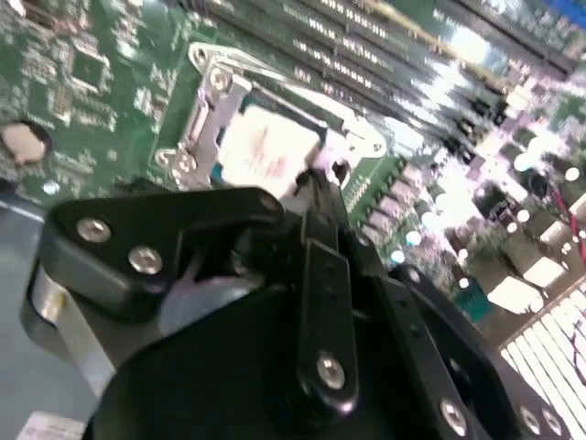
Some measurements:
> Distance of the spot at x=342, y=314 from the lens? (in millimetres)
It's about 81 mm away.
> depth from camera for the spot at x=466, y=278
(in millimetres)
Somewhere near 216 mm.
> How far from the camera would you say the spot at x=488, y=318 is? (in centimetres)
Maybe 22.0 cm.
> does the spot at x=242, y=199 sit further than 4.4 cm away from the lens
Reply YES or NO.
YES.
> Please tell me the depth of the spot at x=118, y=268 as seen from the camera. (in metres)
Its depth is about 0.071 m.
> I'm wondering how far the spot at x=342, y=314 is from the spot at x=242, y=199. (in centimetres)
4.8 cm or so.
